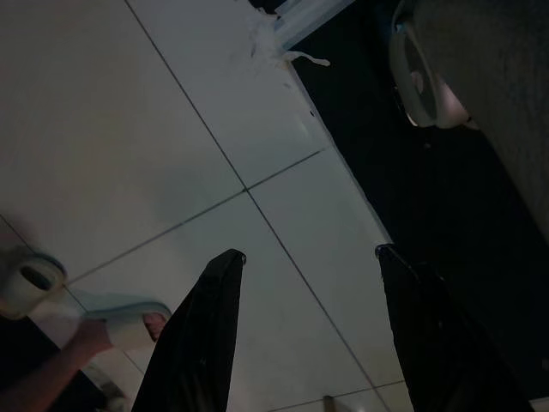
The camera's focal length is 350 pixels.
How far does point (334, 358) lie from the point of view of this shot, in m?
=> 0.808 m
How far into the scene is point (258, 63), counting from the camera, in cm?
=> 55.7 cm
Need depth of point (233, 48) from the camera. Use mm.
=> 558 mm
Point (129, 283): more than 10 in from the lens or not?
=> Yes
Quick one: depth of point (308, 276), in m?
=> 0.719 m
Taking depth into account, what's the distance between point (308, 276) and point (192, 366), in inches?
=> 26.3 in
